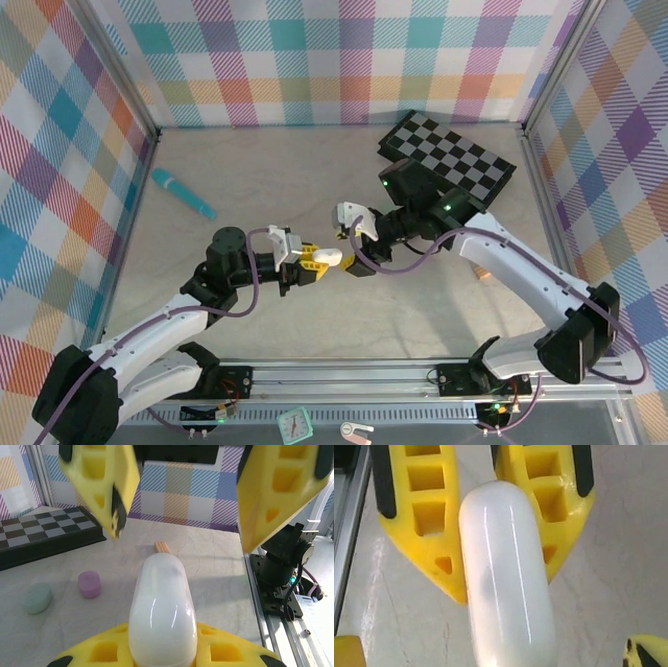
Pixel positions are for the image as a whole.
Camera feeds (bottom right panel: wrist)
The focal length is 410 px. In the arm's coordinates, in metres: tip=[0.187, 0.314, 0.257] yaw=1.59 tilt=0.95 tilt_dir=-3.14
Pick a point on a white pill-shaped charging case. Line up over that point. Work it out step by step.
White pill-shaped charging case: at (507, 586)
Going straight down, the gripper lands at: (493, 662)
Gap right in the picture ≈ 0.003 m
Gap up in the picture ≈ 0.017 m
Picture right, in the arm's axes = (cos(yaw), sin(yaw)) = (cos(1.59), sin(1.59)) = (-0.019, 1.000)
Picture up, in the arm's axes = (-sin(yaw), cos(yaw)) = (-1.000, -0.019)
Move = gap right * picture right + gap up * picture up = 0.003 * (-0.019, 1.000) + 0.017 * (-1.000, -0.019) = (-0.017, 0.003) m
Target = tip + move = (0.187, 0.314) + (-0.017, 0.003) = (0.170, 0.317) m
Length of the move = sqrt((-0.017)^2 + 0.003^2) = 0.017 m
Lined up before moving (within 0.02 m)? 0.017 < 0.02, so yes
